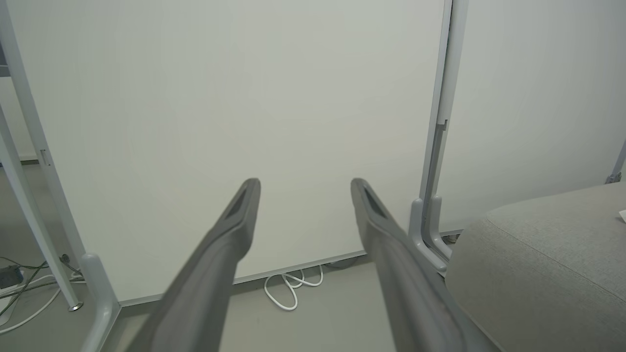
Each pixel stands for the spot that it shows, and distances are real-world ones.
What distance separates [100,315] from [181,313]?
2.663ft

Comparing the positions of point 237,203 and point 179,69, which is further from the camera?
point 179,69

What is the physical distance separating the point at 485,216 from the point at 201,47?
2.414ft

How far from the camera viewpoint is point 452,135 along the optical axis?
76.9 centimetres

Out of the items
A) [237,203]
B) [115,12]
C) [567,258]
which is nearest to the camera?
[237,203]

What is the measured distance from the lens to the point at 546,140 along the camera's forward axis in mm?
909

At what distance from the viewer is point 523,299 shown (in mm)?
403

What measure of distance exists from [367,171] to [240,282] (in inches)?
20.08

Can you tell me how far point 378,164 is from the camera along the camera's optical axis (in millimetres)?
722

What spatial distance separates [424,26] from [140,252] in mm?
954

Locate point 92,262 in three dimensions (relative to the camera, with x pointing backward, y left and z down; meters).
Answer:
(-0.570, 0.552, 0.240)

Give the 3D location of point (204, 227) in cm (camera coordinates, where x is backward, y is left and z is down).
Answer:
(-63.0, 28.8, 16.0)

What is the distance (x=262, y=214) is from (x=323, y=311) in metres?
0.335

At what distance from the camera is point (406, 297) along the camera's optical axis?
0.186 ft

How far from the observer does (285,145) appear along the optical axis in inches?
24.56

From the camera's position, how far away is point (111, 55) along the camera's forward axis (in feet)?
1.526

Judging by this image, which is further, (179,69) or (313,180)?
(313,180)

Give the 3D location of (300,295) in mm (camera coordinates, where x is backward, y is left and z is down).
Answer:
(-739, 39, 400)

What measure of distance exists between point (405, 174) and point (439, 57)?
35.2cm

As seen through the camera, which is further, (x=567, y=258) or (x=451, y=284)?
(x=451, y=284)

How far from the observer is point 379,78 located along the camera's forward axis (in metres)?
0.639

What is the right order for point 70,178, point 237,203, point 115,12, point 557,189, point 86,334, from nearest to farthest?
point 237,203, point 115,12, point 70,178, point 86,334, point 557,189

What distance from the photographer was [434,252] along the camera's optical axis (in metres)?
0.833
